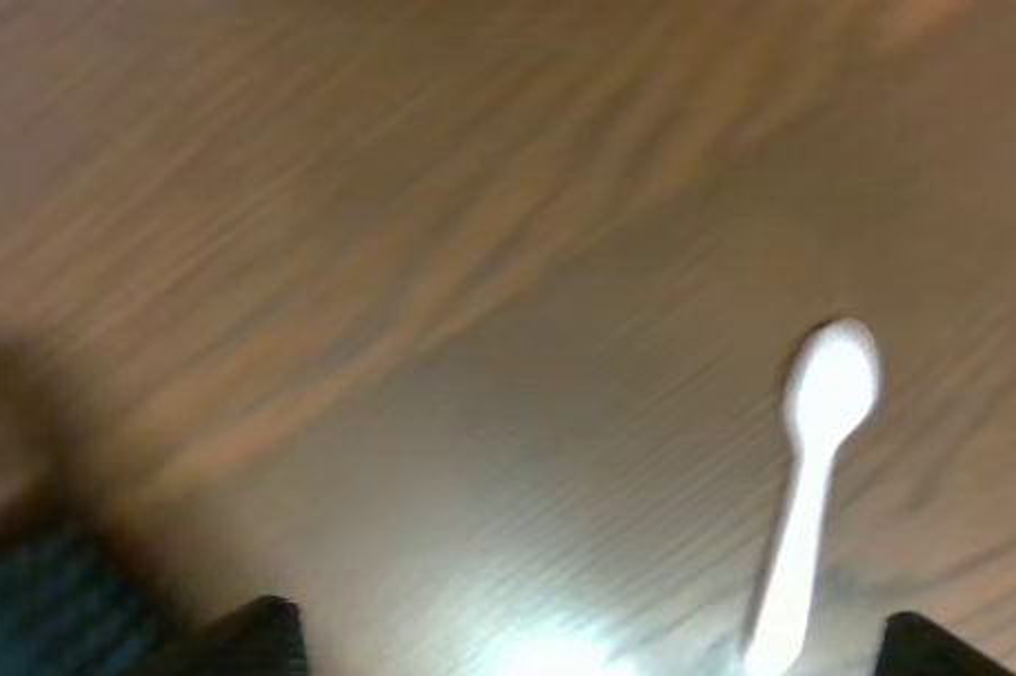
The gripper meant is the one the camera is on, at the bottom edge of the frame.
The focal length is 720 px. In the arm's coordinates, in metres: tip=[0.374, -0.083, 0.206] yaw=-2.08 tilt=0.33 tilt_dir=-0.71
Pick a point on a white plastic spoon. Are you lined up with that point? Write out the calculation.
White plastic spoon: pixel (830, 392)
Spot straight below the gripper: (553, 426)
Error right in the image ≈ 0.120 m
Error up in the image ≈ 0.014 m
Image right, in the arm's axes = (cos(yaw), sin(yaw)) = (cos(-2.08), sin(-2.08)) = (-0.487, -0.873)
Image up, in the arm's axes = (-sin(yaw), cos(yaw)) = (0.873, -0.487)
Move = error right × image right + error up × image up = 0.120 × (-0.487, -0.873) + 0.014 × (0.873, -0.487) = (-0.046, -0.112) m
Goal = tip + move = (0.374, -0.083) + (-0.046, -0.112) = (0.328, -0.195) m
Length of the move = √((-0.046)² + (-0.112)²) = 0.121 m
Lined up (within 0.02 m)? 0.121 ≥ 0.02, so no
